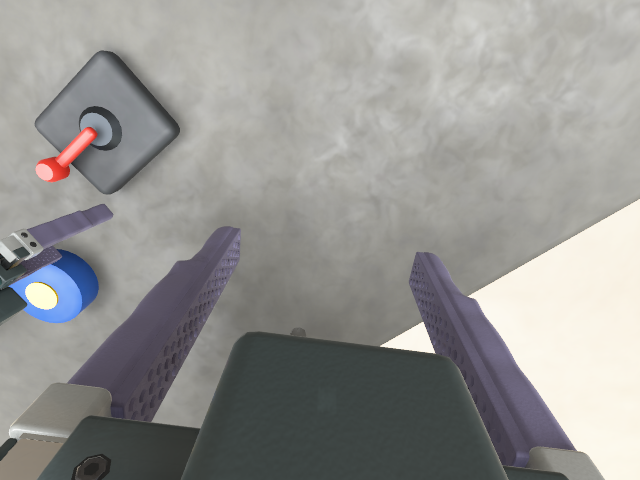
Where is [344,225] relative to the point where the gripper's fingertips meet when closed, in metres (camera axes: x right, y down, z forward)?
(0.031, -0.028, 0.332)

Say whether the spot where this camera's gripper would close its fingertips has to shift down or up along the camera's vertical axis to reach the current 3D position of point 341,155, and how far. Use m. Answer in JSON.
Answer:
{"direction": "up", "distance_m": 0.117}

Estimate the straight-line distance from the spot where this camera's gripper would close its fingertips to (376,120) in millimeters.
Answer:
324

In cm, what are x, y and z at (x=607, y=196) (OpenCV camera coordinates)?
(37.8, -5.7, 47.1)

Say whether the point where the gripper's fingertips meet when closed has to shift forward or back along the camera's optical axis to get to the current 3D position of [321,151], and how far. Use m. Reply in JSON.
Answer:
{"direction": "forward", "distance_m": 0.293}

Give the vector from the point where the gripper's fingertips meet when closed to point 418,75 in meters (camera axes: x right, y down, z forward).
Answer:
(0.113, -0.202, 0.254)

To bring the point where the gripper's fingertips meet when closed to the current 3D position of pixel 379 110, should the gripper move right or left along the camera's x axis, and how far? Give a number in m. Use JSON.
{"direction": "right", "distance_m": 0.070}

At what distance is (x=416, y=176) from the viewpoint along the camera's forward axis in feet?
1.541

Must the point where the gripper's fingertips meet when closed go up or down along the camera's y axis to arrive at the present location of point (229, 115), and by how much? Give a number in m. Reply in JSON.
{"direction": "up", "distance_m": 0.163}

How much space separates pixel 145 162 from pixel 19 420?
0.447 metres

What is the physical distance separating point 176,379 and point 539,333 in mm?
1492

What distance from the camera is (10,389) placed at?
647 millimetres

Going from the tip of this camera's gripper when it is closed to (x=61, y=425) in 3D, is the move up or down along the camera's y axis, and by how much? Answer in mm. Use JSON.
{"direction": "down", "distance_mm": 26}

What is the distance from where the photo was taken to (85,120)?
42.1cm

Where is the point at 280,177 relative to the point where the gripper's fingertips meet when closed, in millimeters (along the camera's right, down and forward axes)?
(-56, -91, 308)

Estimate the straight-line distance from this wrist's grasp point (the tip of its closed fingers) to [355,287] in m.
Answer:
0.379

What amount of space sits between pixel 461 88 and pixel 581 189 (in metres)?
0.212

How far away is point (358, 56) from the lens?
41.7cm

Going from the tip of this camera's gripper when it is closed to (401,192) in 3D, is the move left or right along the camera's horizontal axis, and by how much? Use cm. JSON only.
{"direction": "right", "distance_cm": 10.6}

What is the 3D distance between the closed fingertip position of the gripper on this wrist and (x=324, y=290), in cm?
38.0
